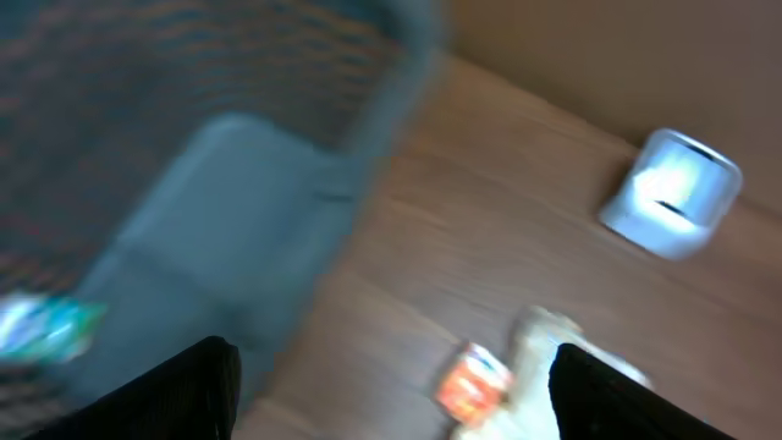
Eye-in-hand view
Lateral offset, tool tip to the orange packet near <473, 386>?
8.7 cm to the right

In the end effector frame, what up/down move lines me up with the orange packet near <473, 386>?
27.6 cm down

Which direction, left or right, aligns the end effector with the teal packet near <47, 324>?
left

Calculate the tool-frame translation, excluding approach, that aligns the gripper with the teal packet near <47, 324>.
32.0 cm to the left, 17.4 cm down

